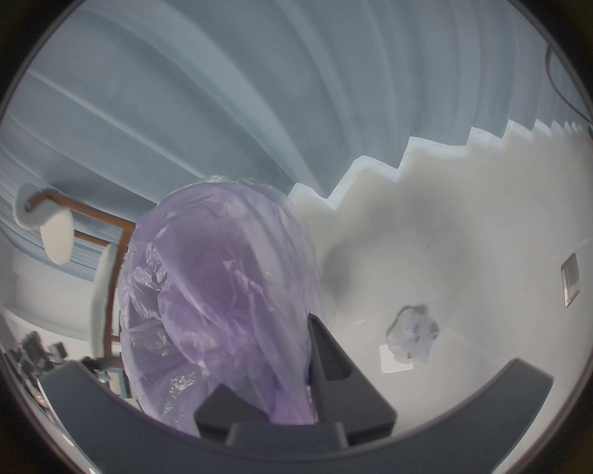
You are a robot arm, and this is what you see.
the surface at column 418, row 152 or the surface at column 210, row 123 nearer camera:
The surface at column 210, row 123
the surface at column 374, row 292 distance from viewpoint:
33.1 cm
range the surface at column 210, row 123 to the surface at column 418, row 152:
53.2 cm
